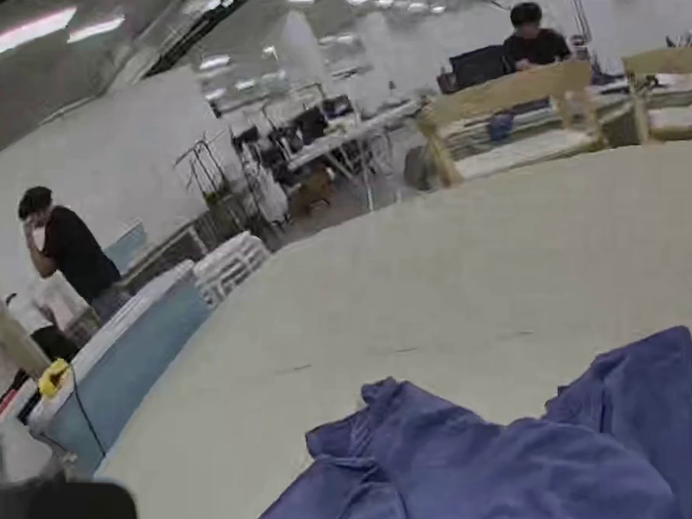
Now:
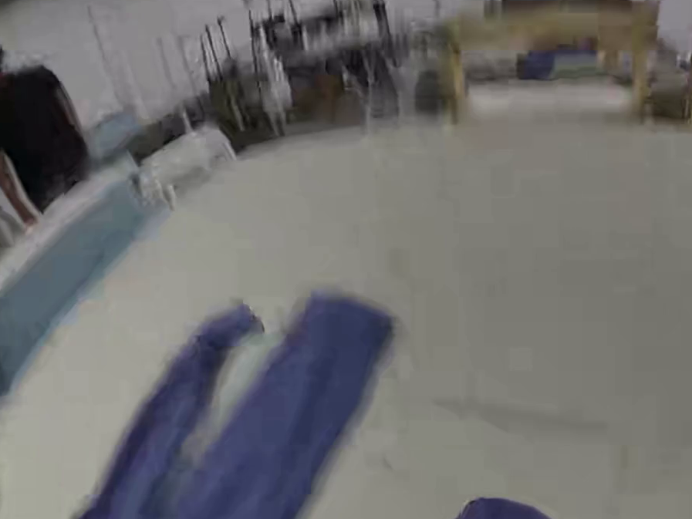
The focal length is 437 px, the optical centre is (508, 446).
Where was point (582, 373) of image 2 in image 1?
[586, 318]
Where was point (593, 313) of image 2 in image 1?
[586, 284]
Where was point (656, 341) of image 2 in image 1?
[635, 289]
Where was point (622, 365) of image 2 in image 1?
[613, 308]
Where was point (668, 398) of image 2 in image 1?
[649, 317]
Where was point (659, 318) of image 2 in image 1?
[635, 276]
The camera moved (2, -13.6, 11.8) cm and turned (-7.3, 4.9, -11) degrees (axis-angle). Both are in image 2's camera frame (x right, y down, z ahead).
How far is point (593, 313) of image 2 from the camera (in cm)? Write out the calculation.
Same point in image 1: (586, 284)
Lens distortion: too large to triangulate
Depth by eye ≈ 41.9 cm
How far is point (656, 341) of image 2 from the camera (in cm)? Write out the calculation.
Same point in image 1: (635, 289)
Lens distortion: too large to triangulate
Depth by eye ≈ 38.4 cm
